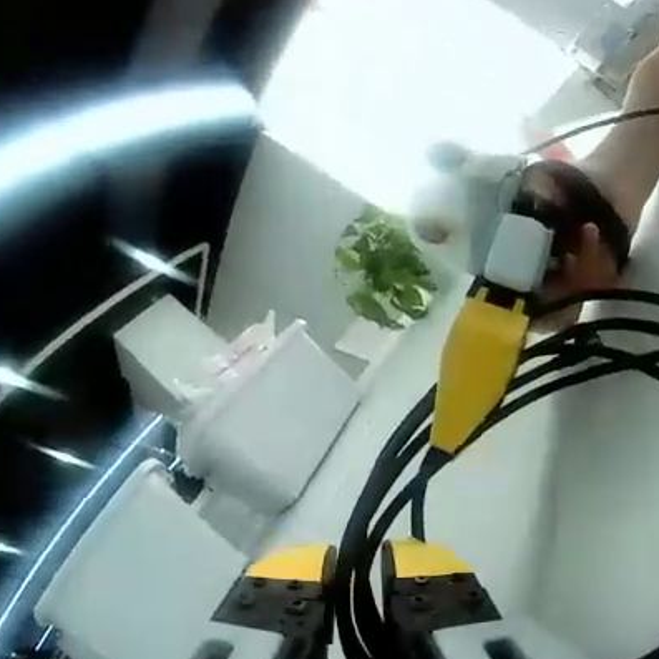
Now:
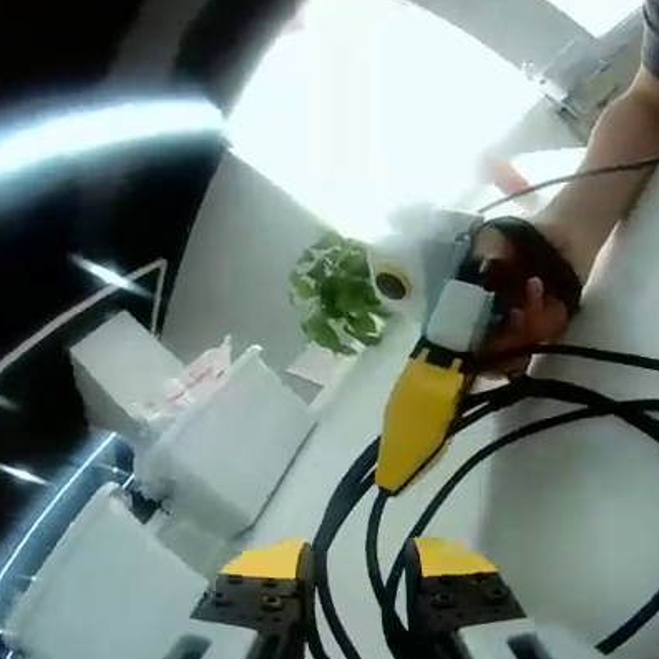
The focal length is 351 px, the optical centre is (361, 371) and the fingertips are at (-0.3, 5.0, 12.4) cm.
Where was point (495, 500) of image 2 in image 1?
[556, 469]
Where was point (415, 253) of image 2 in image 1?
[461, 195]
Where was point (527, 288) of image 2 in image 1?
[581, 231]
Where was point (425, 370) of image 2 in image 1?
[485, 311]
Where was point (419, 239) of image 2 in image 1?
[464, 179]
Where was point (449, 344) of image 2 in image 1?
[509, 282]
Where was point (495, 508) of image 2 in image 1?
[556, 479]
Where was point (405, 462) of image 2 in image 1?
[466, 414]
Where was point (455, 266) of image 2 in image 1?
[507, 203]
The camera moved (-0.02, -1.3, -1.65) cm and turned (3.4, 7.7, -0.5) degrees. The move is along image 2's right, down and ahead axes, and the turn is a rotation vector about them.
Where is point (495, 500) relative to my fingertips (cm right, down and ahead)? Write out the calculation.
Match in image 1: (556, 469)
Lens distortion: too large to triangulate
Estimated depth ~ 15.9 cm
Right of the camera ~ 6.7 cm
Down from the camera ~ 6.5 cm
Offset = (right, down, depth) - fingertips = (6.7, 6.5, 15.9) - (-0.3, 5.0, 12.4) = (7.0, 1.5, 3.5) cm
Between the fingers? no
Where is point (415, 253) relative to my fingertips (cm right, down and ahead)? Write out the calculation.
Match in image 1: (461, 195)
Lens distortion: too large to triangulate
Estimated depth ~ 19.9 cm
Right of the camera ~ 3.2 cm
Down from the camera ~ -7.1 cm
Offset = (right, down, depth) - fingertips = (3.2, -7.1, 19.9) - (-0.3, 5.0, 12.4) = (3.5, -12.1, 7.5) cm
Between the fingers? no
